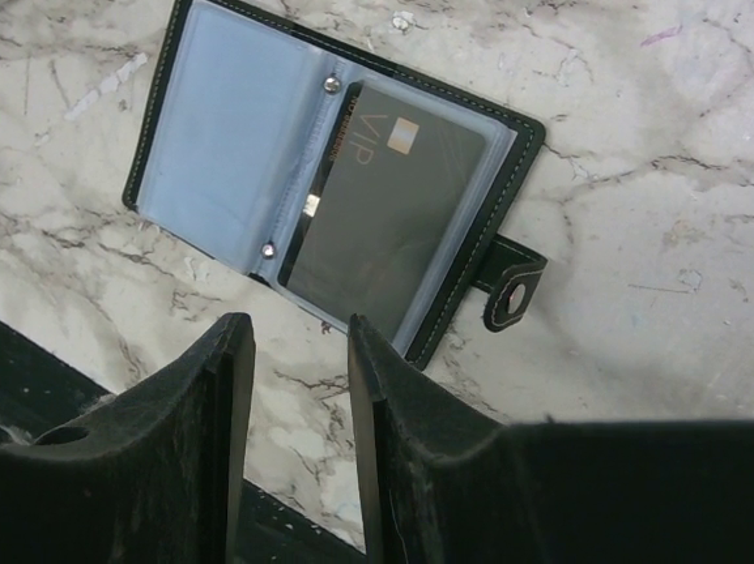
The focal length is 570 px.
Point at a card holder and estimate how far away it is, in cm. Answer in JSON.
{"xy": [211, 133], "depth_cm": 23.4}
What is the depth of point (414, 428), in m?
0.074
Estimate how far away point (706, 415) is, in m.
0.185
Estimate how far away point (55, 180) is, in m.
0.290
